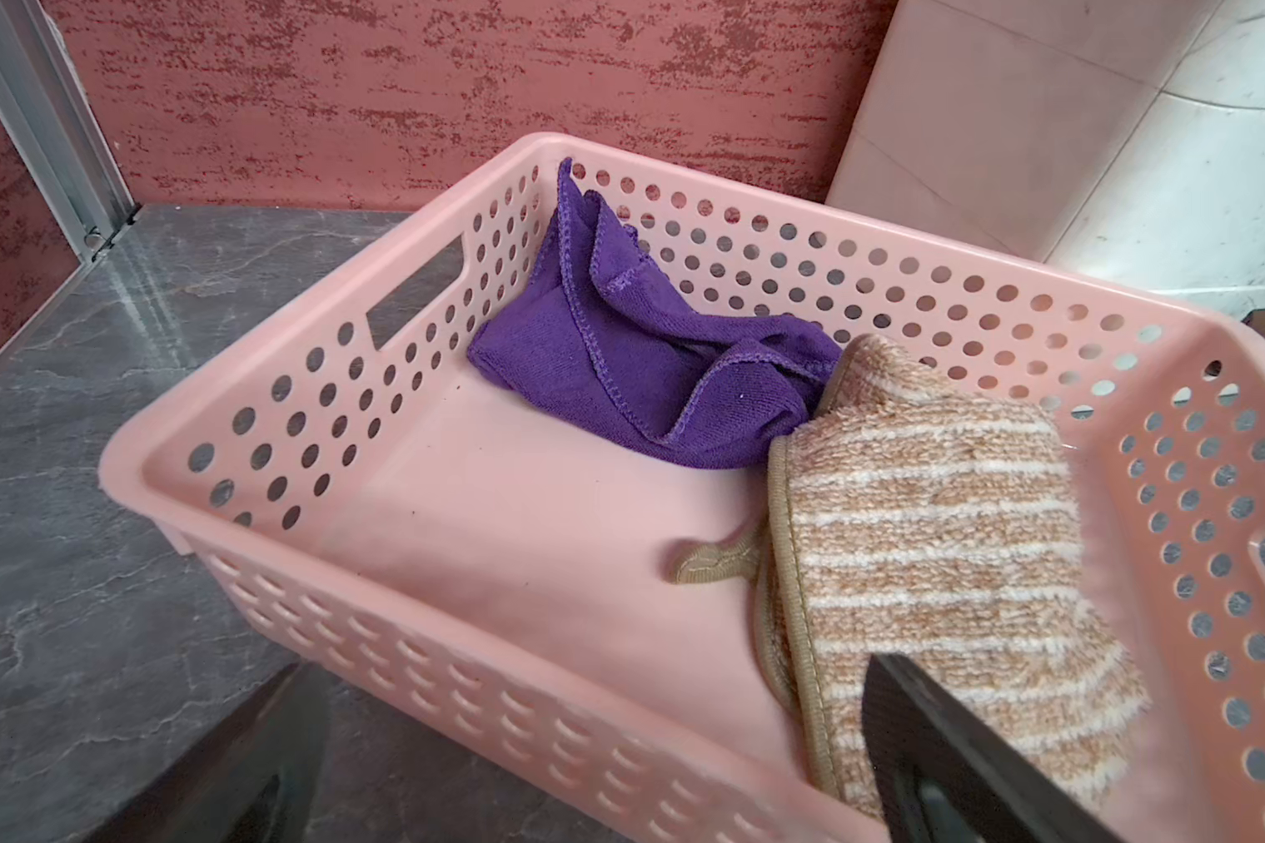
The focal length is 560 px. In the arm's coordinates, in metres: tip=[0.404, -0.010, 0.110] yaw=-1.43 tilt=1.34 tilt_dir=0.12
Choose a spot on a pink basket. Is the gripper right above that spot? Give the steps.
Pink basket: at (443, 542)
Going straight down, the gripper lands at: (587, 728)
Offset right in the image ≈ -0.052 m
Offset up in the image ≈ 0.085 m
Image right, in the arm's axes = (cos(yaw), sin(yaw)) = (cos(-1.43), sin(-1.43)) = (0.140, -0.990)
Image up, in the arm's axes = (-sin(yaw), cos(yaw)) = (0.990, 0.140)
Move = offset right × image right + offset up × image up = -0.052 × (0.140, -0.990) + 0.085 × (0.990, 0.140) = (0.077, 0.063) m
Goal = tip + move = (0.404, -0.010) + (0.077, 0.063) = (0.481, 0.053) m
Distance to move = √(0.077² + 0.063²) = 0.099 m
Lined up (within 0.02 m)? 0.099 ≥ 0.02, so no
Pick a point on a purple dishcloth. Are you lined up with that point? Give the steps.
Purple dishcloth: at (681, 383)
Going straight down, the gripper lands at: (587, 728)
Offset right in the image ≈ 0.046 m
Offset up in the image ≈ 0.157 m
Image right, in the arm's axes = (cos(yaw), sin(yaw)) = (cos(-1.43), sin(-1.43)) = (0.140, -0.990)
Image up, in the arm's axes = (-sin(yaw), cos(yaw)) = (0.990, 0.140)
Move = offset right × image right + offset up × image up = 0.046 × (0.140, -0.990) + 0.157 × (0.990, 0.140) = (0.162, -0.024) m
Goal = tip + move = (0.404, -0.010) + (0.162, -0.024) = (0.566, -0.034) m
Distance to move = √(0.162² + (-0.024)²) = 0.164 m
Lined up (within 0.02 m)? 0.164 ≥ 0.02, so no
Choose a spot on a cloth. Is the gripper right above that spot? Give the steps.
Cloth: at (920, 556)
Going straight down, the gripper lands at: (587, 728)
Offset right in the image ≈ 0.112 m
Offset up in the image ≈ 0.062 m
Image right, in the arm's axes = (cos(yaw), sin(yaw)) = (cos(-1.43), sin(-1.43)) = (0.140, -0.990)
Image up, in the arm's axes = (-sin(yaw), cos(yaw)) = (0.990, 0.140)
Move = offset right × image right + offset up × image up = 0.112 × (0.140, -0.990) + 0.062 × (0.990, 0.140) = (0.077, -0.102) m
Goal = tip + move = (0.404, -0.010) + (0.077, -0.102) = (0.481, -0.112) m
Distance to move = √(0.077² + (-0.102)²) = 0.128 m
Lined up (within 0.02 m)? 0.128 ≥ 0.02, so no
